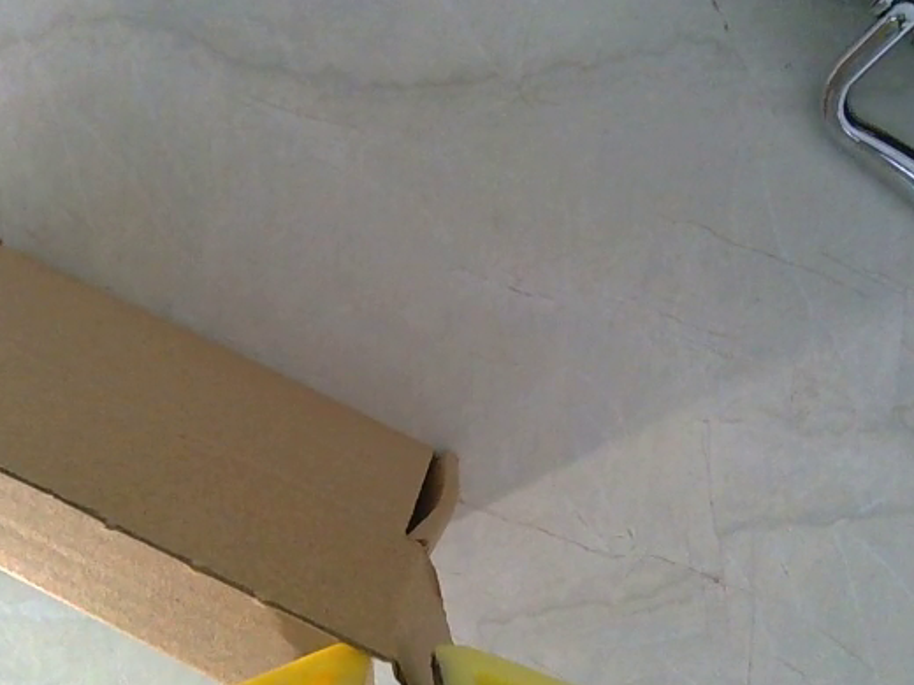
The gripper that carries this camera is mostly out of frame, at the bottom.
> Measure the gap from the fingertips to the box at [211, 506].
50 millimetres
